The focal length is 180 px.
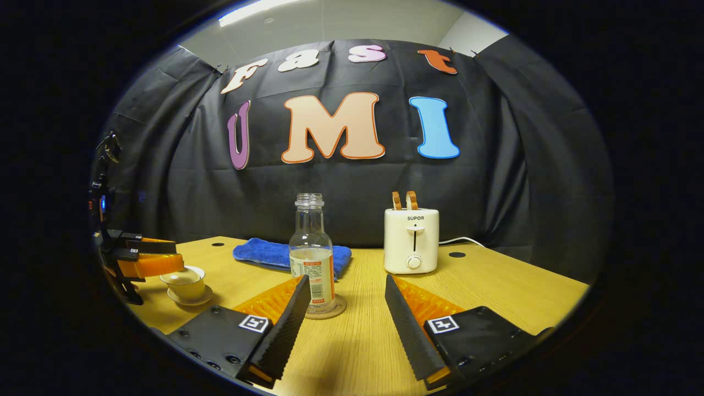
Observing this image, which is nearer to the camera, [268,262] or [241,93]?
[268,262]

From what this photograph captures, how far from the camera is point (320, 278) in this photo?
211 millimetres

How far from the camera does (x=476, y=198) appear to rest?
53.3cm

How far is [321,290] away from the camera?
0.212 meters

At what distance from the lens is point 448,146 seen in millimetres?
541

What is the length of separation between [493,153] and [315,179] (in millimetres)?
711

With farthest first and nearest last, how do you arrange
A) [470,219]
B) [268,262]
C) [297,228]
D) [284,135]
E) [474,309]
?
[284,135] > [470,219] > [268,262] > [297,228] > [474,309]

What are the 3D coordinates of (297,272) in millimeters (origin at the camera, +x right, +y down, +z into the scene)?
(-73, 105, 209)

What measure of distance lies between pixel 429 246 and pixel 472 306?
0.183 m

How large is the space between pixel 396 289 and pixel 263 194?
68.9cm

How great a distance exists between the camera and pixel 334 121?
59.7 cm

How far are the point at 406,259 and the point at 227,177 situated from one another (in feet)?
2.759

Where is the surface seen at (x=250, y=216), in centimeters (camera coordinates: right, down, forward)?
(-45.0, 6.9, 68.1)

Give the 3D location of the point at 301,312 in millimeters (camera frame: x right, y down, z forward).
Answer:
(-37, 90, 101)

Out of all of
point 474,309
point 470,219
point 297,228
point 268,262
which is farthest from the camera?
point 470,219

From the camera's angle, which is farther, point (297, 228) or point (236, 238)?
point (236, 238)

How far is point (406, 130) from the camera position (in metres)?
0.564

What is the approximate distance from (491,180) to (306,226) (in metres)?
0.673

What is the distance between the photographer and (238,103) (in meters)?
0.676

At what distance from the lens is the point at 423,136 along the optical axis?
0.556 metres

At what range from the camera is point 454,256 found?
1.488 feet

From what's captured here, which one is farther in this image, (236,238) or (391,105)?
(236,238)

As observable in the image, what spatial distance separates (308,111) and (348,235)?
0.581 m
